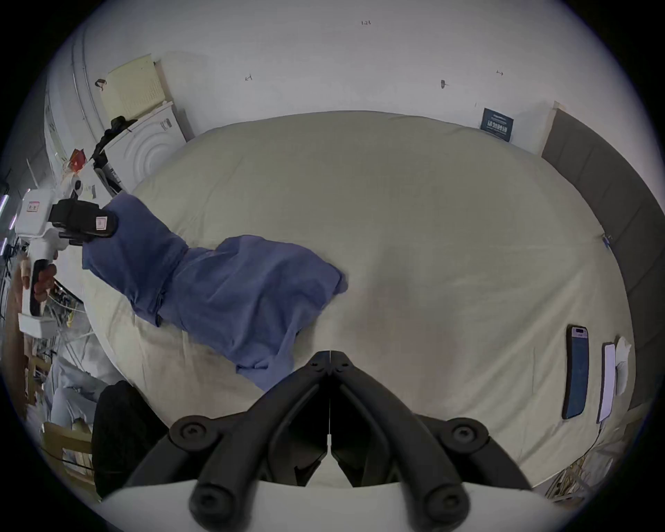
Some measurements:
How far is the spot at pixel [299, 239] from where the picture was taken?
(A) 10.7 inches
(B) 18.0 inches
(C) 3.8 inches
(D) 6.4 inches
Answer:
(A)
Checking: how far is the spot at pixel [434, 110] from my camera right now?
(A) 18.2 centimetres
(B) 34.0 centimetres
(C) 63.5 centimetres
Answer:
(C)
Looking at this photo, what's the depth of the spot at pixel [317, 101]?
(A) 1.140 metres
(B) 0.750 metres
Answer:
(B)
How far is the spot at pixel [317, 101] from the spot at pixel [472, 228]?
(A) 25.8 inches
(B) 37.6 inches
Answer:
(B)
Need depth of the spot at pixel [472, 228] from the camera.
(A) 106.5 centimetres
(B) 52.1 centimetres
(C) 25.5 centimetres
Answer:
(C)
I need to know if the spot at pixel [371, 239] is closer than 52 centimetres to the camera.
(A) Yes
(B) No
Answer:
(A)
